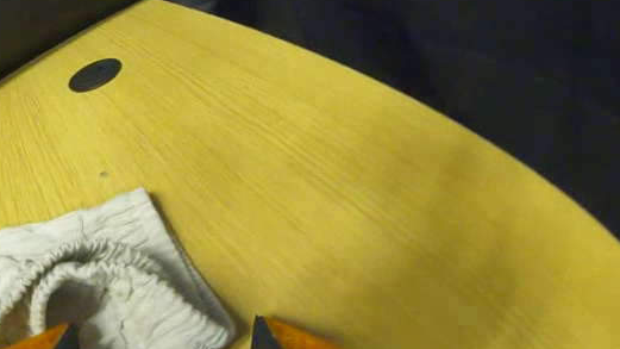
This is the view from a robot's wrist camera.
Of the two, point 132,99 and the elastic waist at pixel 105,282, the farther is point 132,99.
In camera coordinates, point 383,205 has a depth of 19.5 cm.
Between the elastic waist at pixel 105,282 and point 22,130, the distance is 20.4 cm.
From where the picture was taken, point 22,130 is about 24.4 cm away.
